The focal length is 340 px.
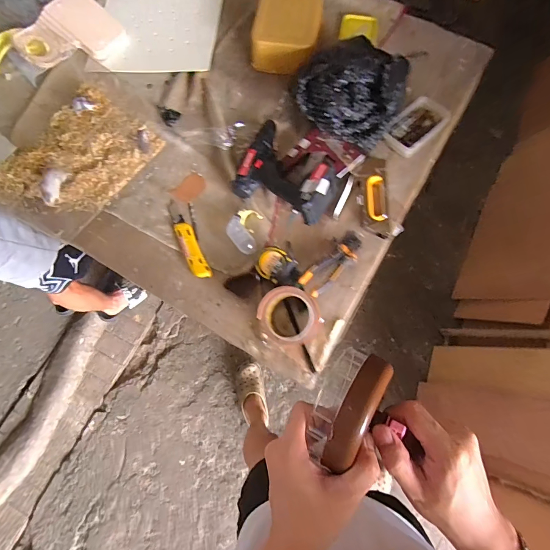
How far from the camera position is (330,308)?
681 millimetres

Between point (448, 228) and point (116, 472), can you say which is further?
point (448, 228)

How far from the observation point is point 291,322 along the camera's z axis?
651 millimetres

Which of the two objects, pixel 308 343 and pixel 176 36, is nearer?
pixel 308 343

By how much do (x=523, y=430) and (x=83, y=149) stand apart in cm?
152.4

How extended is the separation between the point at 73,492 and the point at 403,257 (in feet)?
5.291

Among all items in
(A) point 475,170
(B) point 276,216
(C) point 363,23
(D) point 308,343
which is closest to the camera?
(D) point 308,343

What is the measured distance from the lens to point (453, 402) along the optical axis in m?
1.295

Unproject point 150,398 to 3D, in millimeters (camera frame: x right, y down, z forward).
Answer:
(-494, 490, 1356)

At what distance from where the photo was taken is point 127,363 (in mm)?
1417

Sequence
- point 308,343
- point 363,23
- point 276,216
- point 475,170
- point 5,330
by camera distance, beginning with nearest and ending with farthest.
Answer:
1. point 308,343
2. point 276,216
3. point 363,23
4. point 5,330
5. point 475,170

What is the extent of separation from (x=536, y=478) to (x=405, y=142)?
36.06 inches

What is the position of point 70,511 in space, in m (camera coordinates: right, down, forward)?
(-0.753, 0.870, 1.259)

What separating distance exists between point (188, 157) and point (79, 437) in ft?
3.984

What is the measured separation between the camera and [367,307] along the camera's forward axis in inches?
55.01

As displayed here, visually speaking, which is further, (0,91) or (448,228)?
(448,228)

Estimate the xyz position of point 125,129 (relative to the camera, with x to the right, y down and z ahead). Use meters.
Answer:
(-0.342, -0.333, 0.782)

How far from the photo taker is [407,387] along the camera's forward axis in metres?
1.333

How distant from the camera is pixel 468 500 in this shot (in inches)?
10.85

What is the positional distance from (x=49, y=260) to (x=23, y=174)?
210mm

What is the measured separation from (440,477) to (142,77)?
0.965 m

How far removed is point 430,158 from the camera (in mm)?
750

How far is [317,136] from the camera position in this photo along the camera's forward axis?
0.729 meters
